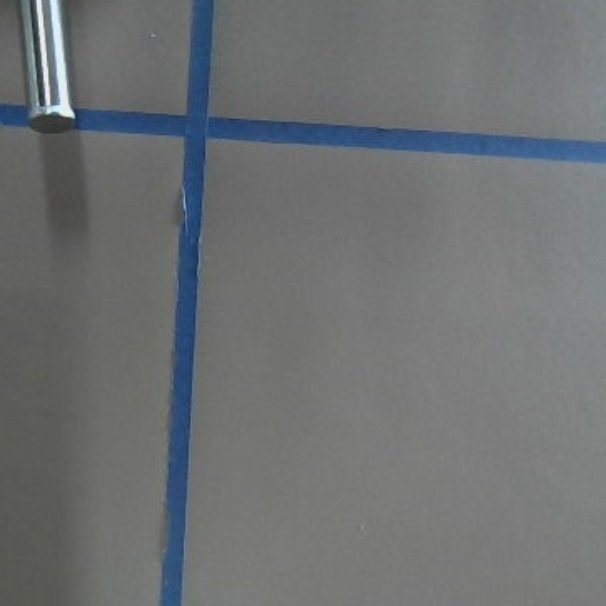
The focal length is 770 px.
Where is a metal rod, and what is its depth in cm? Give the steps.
Location: (52, 114)
Endpoints: (24, 49), (66, 46)
Size in the image = √((66 − 24)² + (49 − 46)²) = 42 px
Actual size ≈ 1.6 cm
Distance = focal length × actual size / size in the image = 770 × 1.6 / 42 = 29.3 cm
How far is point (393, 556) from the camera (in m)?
0.369
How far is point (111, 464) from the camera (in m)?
0.363
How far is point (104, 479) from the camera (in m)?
0.363
